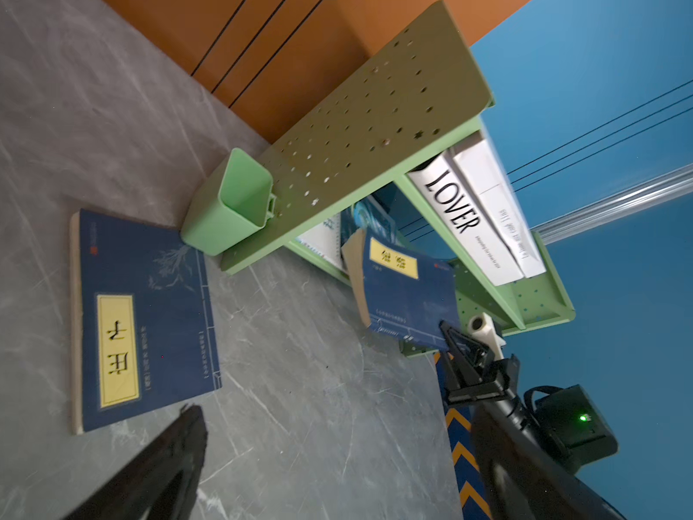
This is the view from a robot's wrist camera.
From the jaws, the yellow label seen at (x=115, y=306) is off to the left as seen in the photo.
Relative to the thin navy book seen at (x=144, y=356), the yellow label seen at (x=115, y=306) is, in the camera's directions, 1 in to the left, 2 in up and 0 in back.
